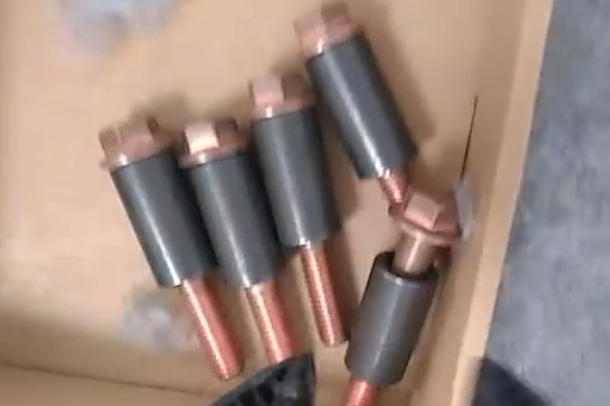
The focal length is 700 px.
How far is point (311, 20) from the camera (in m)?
0.18
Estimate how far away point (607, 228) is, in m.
0.20
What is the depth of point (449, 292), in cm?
18.2
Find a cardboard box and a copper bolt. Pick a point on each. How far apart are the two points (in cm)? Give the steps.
Cardboard box: at (10, 265), depth ~ 20.4 cm
Copper bolt: at (201, 296), depth ~ 19.7 cm
Difference in the image plane ~ 5.8 cm
Depth difference = 20.4 - 19.7 = 0.7 cm
Total distance = sqrt(difference in the image plane**2 + depth difference**2) = sqrt(5.8**2 + 0.7**2) = 5.8 cm
